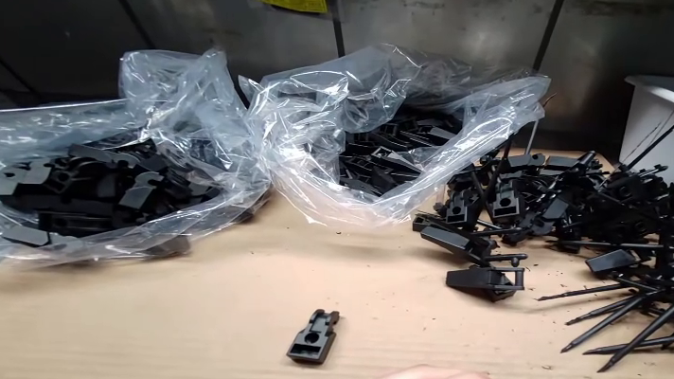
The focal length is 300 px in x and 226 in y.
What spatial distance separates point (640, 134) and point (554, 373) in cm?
38.7

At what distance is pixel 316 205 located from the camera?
0.770ft

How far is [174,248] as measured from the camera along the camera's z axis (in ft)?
0.87

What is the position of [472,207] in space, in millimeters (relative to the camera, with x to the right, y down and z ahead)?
(102, 15, 217)

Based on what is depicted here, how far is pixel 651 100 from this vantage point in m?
0.31

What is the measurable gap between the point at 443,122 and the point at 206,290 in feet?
1.15

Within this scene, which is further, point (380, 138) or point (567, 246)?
point (380, 138)

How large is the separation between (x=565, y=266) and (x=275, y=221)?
258 mm

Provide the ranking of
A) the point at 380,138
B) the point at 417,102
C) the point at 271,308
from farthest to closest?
the point at 417,102 → the point at 380,138 → the point at 271,308

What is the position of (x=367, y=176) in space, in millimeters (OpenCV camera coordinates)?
(34, -19, 343)

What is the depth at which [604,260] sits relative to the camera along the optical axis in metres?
0.17

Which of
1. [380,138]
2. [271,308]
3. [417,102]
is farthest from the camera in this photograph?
[417,102]

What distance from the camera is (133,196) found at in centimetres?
26.7

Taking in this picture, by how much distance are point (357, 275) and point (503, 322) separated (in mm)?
114

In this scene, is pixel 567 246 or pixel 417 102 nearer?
pixel 567 246

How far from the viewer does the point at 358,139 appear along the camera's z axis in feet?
1.33

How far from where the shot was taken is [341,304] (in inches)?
7.77

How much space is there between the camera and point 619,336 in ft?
0.43

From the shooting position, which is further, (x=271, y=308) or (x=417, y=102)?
(x=417, y=102)

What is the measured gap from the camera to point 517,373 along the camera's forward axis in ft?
0.42

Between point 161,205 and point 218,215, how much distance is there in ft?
0.21

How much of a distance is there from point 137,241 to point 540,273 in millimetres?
296

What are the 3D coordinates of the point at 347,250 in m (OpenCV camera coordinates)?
(0.008, 0.065, 0.249)
